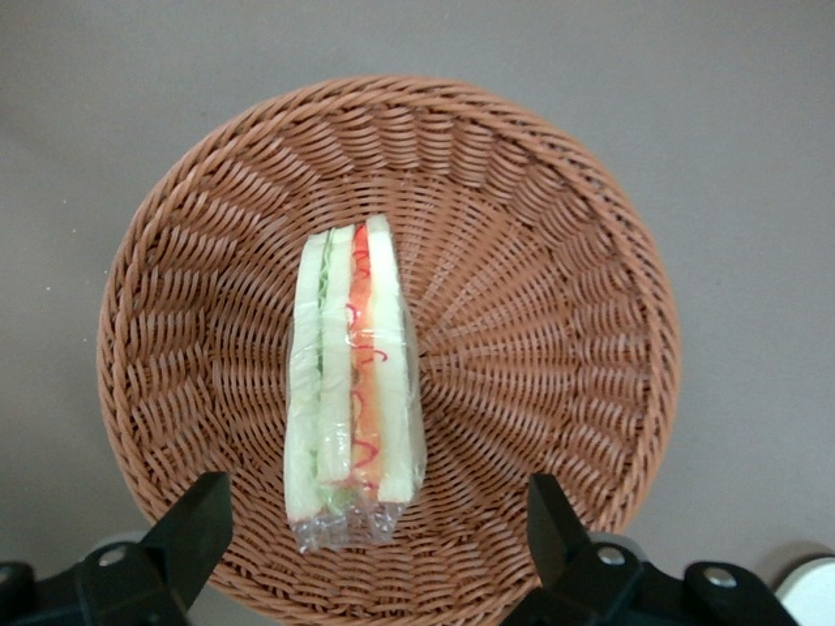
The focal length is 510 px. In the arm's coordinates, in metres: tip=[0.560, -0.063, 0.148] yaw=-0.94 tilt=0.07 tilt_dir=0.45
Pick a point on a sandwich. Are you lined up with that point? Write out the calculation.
Sandwich: pixel (354, 377)
Going straight down, the gripper lands at: (387, 451)
Gap right in the picture ≈ -0.015 m
Gap up in the picture ≈ 0.024 m
Picture right, in the arm's axes = (cos(yaw), sin(yaw)) = (cos(-0.94), sin(-0.94)) = (0.590, -0.808)
Picture up, in the arm's axes = (-sin(yaw), cos(yaw)) = (0.808, 0.590)
Move = gap right · picture right + gap up · picture up = -0.015 · (0.590, -0.808) + 0.024 · (0.808, 0.590) = (0.011, 0.026) m
Goal = tip + move = (0.560, -0.063) + (0.011, 0.026) = (0.571, -0.037) m
Distance to move = √(0.011² + 0.026²) = 0.028 m
Lined up (within 0.02 m)? 0.028 ≥ 0.02, so no
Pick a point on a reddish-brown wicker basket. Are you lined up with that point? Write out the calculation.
Reddish-brown wicker basket: pixel (162, 261)
Going straight down, the gripper lands at: (387, 451)
Gap right in the picture ≈ -0.117 m
Gap up in the picture ≈ 0.073 m
Picture right, in the arm's axes = (cos(yaw), sin(yaw)) = (cos(-0.94), sin(-0.94)) = (0.590, -0.808)
Picture up, in the arm's axes = (-sin(yaw), cos(yaw)) = (0.808, 0.590)
Move = gap right · picture right + gap up · picture up = -0.117 · (0.590, -0.808) + 0.073 · (0.808, 0.590) = (-0.010, 0.138) m
Goal = tip + move = (0.560, -0.063) + (-0.010, 0.138) = (0.550, 0.075) m
Distance to move = √((-0.010)² + 0.138²) = 0.138 m
Lined up (within 0.02 m)? 0.138 ≥ 0.02, so no
